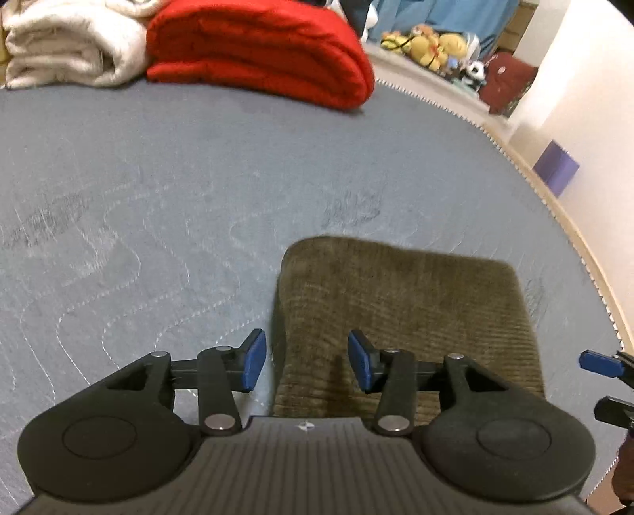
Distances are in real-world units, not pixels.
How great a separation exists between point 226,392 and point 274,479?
33 millimetres

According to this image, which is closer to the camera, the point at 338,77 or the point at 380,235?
the point at 380,235

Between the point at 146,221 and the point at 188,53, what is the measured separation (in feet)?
1.736

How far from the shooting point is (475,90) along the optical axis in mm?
1193

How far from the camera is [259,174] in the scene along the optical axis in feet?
1.300

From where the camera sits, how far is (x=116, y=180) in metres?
0.312

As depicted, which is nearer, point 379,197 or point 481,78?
point 379,197

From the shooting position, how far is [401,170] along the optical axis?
1.773 feet

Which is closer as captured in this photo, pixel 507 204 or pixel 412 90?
pixel 507 204

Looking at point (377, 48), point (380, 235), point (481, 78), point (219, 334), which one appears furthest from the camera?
point (481, 78)

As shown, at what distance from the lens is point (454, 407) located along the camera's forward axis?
0.062m

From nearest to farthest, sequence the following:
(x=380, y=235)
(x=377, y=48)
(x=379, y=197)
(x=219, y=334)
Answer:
(x=219, y=334) < (x=380, y=235) < (x=379, y=197) < (x=377, y=48)

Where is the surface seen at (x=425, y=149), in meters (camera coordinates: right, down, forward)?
(0.305, -0.293, 0.676)

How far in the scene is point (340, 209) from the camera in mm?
396

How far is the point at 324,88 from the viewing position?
635 millimetres

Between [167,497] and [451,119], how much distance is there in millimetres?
1445

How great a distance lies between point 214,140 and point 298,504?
1.568 ft

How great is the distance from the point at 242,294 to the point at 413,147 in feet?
1.974

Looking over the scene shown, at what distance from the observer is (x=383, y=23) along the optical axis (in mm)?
1305

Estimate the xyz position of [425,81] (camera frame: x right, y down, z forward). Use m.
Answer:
(0.539, -0.832, 1.076)

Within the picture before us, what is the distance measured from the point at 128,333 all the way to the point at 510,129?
1.814m

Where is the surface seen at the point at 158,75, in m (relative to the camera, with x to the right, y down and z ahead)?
(-0.358, -0.450, 0.530)

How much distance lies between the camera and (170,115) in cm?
44.9
